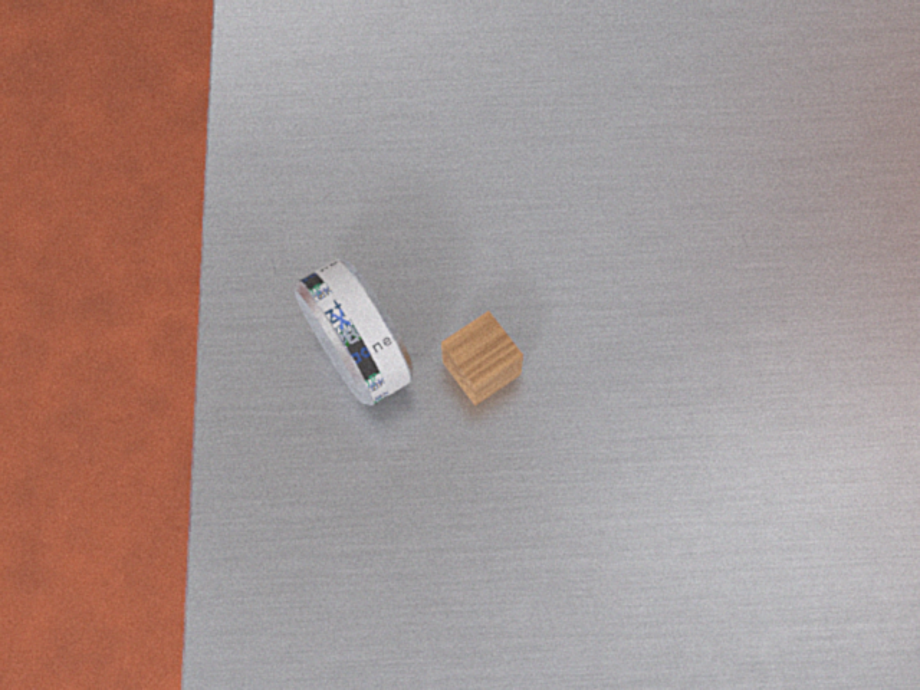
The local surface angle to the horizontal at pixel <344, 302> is 2 degrees.
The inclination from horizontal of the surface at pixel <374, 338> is 34 degrees.
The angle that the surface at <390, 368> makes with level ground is 64 degrees.
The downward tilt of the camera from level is 69 degrees.
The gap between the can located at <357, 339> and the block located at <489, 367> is 0.024 m.
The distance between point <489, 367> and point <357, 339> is 0.086 m.
